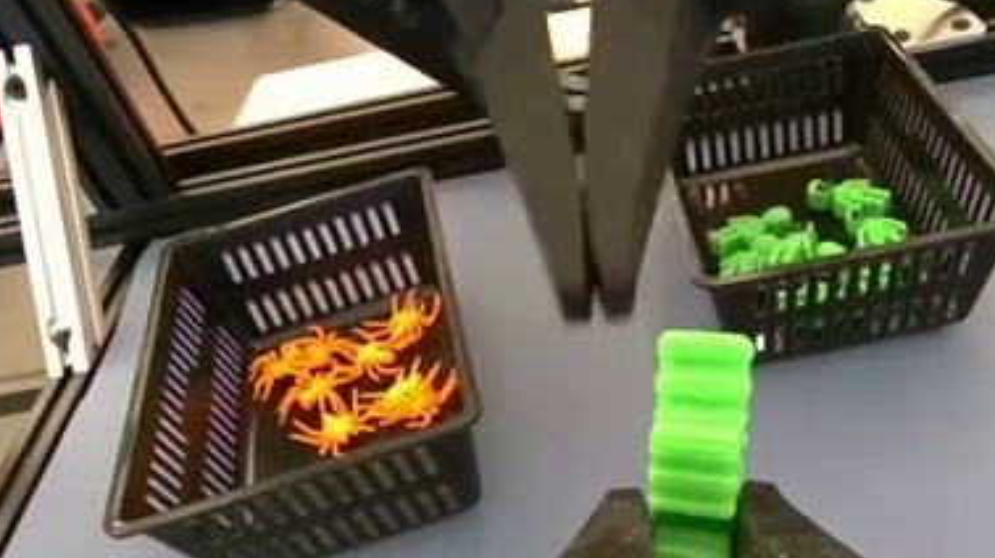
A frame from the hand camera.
Question: Please state the horizontal and vertical adjustment that aligns the gripper's axis with the bright green trinket near (701,414). Use a full sentence.
Answer: The lateral and vertical move bringing the gripper in line with the bright green trinket near (701,414) is 0 mm right and 19 mm up.

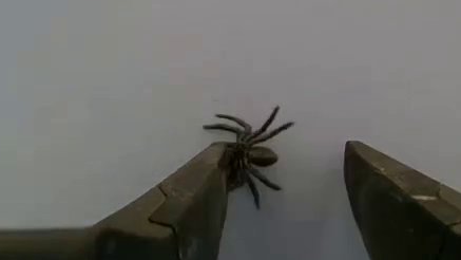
Question: Please state the horizontal and vertical adjustment that aligns the gripper's axis with the black spider near (248,152). Use a full sentence.
Answer: The lateral and vertical move bringing the gripper in line with the black spider near (248,152) is 11 mm left and 3 mm up.

